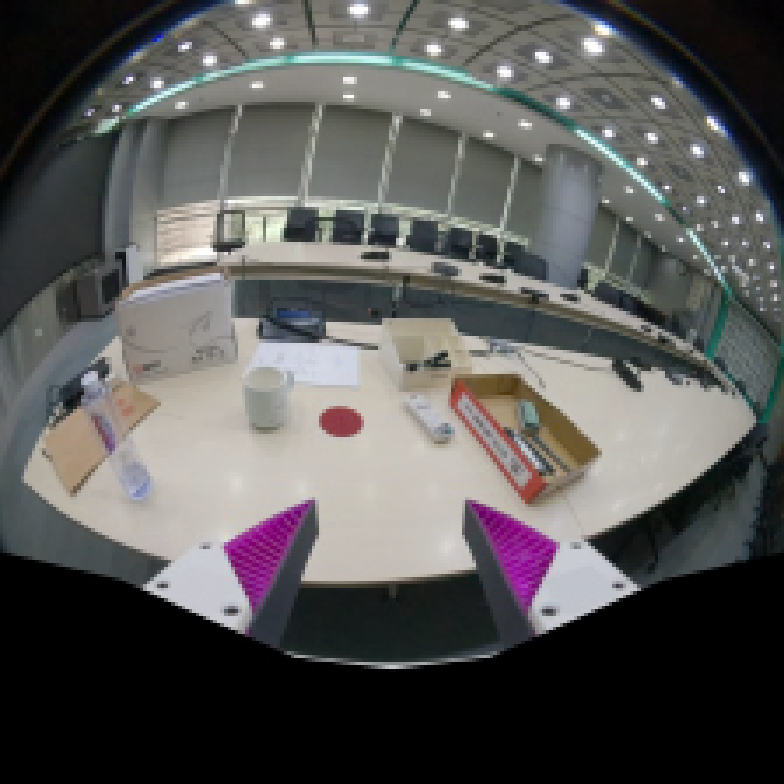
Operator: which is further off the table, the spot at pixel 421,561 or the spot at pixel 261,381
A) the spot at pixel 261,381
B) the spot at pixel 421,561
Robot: A
